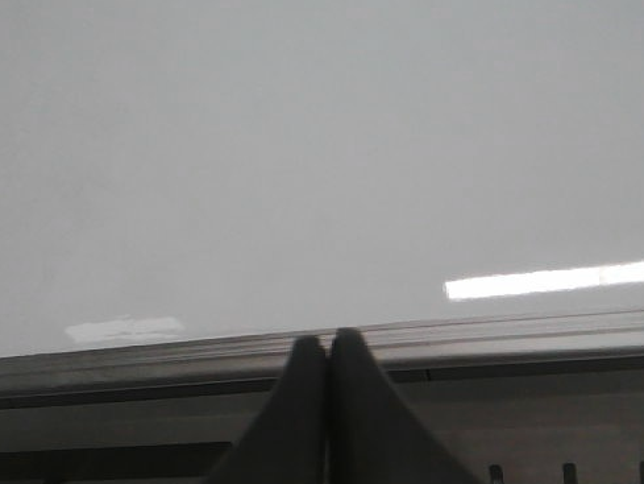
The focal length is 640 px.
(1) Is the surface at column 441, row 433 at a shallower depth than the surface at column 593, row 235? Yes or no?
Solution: no
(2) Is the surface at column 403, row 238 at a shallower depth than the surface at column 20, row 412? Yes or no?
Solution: yes
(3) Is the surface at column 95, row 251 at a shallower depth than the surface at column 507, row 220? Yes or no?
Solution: no
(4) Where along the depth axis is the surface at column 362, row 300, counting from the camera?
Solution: 314 millimetres
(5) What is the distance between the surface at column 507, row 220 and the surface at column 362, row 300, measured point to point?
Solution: 78 millimetres
